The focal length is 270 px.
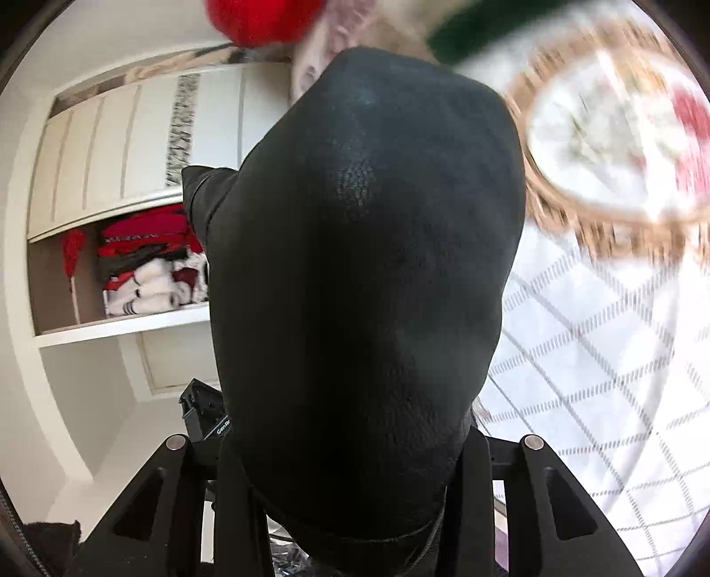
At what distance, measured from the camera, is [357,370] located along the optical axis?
0.179 ft

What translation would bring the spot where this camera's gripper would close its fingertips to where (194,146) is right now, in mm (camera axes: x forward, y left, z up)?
(1029, 883, 897)

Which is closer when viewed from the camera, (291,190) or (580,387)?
(291,190)

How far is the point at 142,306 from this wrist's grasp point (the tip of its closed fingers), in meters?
2.050

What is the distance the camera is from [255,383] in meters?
0.061

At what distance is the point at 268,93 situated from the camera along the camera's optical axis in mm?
1226

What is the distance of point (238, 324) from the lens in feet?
0.202

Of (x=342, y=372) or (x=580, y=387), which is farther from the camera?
(x=580, y=387)

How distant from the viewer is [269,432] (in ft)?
0.197

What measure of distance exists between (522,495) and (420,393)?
5.0cm

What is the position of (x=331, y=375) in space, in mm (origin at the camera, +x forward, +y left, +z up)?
(55, 4, -15)

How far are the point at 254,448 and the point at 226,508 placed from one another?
20 millimetres

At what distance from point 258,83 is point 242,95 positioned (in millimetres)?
129

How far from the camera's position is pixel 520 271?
13.7 cm

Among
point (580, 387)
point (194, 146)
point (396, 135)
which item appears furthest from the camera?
point (194, 146)

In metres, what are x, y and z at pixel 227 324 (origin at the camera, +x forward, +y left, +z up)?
(0.064, 0.032, -0.006)

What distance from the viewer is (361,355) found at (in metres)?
0.054

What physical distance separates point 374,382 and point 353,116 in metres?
0.057

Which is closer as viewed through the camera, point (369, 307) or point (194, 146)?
point (369, 307)

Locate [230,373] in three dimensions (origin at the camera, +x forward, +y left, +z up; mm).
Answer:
(65, 32, -19)

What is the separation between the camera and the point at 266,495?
0.060 meters

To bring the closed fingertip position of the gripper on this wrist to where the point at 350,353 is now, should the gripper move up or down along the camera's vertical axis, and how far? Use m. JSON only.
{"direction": "up", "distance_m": 0.026}

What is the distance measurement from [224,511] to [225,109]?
5.755 feet

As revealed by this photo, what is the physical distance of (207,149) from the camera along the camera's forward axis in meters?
1.185

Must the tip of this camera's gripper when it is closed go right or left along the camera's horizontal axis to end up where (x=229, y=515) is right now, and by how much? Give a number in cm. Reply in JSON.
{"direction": "left", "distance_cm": 3.1}

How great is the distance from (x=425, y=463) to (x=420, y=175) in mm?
68

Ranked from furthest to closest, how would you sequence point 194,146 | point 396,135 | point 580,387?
point 194,146 > point 580,387 > point 396,135
